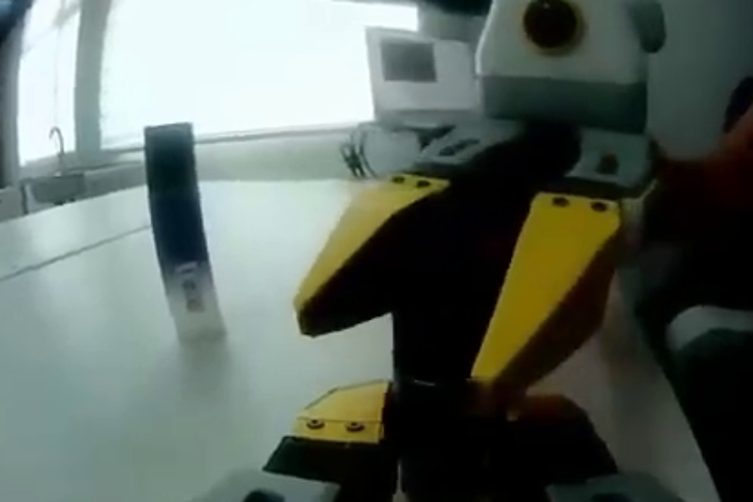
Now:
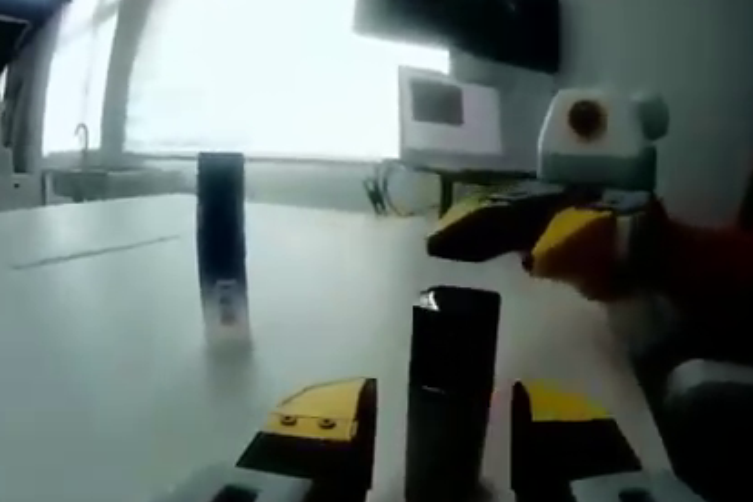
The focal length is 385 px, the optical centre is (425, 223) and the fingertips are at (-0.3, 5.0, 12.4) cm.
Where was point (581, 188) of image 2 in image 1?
[549, 129]
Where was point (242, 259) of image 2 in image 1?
[203, 238]
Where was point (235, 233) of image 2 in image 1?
[192, 211]
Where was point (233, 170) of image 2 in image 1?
[182, 141]
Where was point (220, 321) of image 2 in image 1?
[187, 308]
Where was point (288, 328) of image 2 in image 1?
[270, 313]
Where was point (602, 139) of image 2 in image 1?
[580, 51]
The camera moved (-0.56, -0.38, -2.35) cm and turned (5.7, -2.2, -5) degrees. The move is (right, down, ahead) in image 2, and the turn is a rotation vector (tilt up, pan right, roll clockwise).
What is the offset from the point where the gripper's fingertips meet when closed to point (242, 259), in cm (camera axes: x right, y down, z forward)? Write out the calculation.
In image 1: (203, 238)
Lens distortion: too large to triangulate
Estimated depth: about 22.1 cm
Right of the camera: about -11.4 cm
Down from the camera: about 2.2 cm
Offset = (right, down, depth) - fingertips = (-11.4, 2.2, 22.1) - (-0.3, 5.0, 12.4) = (-11.1, -2.8, 9.7) cm
Between the fingers? no
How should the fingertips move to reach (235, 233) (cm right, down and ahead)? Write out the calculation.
In image 1: (192, 211)
Lens distortion: too large to triangulate
Estimated depth: about 21.4 cm
Right of the camera: about -11.5 cm
Down from the camera: about 0.6 cm
Offset = (right, down, depth) - fingertips = (-11.5, 0.6, 21.4) - (-0.3, 5.0, 12.4) = (-11.2, -4.4, 9.0) cm
Between the fingers? no
